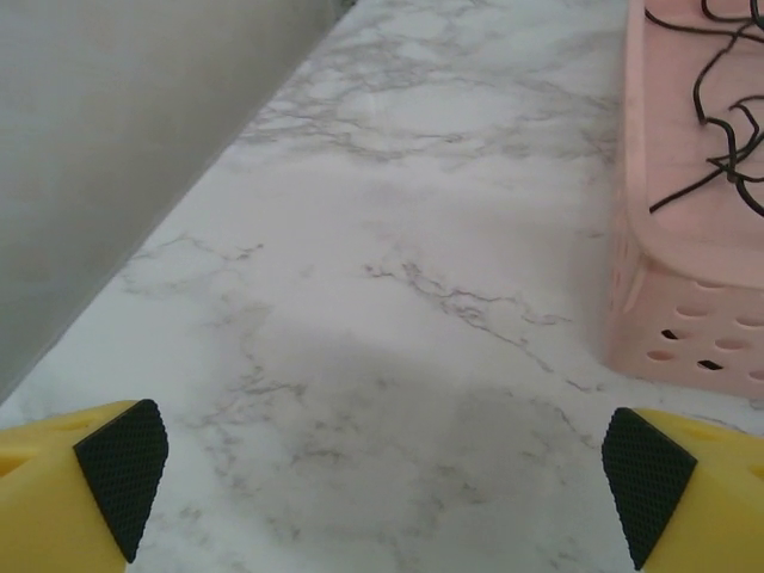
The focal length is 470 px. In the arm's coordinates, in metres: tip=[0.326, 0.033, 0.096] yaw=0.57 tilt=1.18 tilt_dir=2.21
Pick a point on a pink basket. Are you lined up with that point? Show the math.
Pink basket: pixel (685, 315)
Going straight down, the gripper lands at: (426, 520)
Gap right in the picture ~ 0.081 m
Gap up in the picture ~ 0.039 m
Picture right, in the arm's axes = (cos(yaw), sin(yaw)) = (cos(0.57), sin(0.57)) = (0.842, 0.540)
Picture up, in the arm's axes = (-sin(yaw), cos(yaw)) = (-0.540, 0.842)
Move = gap right * picture right + gap up * picture up = 0.081 * (0.842, 0.540) + 0.039 * (-0.540, 0.842) = (0.047, 0.077) m
New position = tip + move = (0.326, 0.033) + (0.047, 0.077) = (0.373, 0.110) m
Length of the move = sqrt(0.047**2 + 0.077**2) = 0.090 m
Lined up (within 0.02 m)? 0.090 >= 0.02, so no
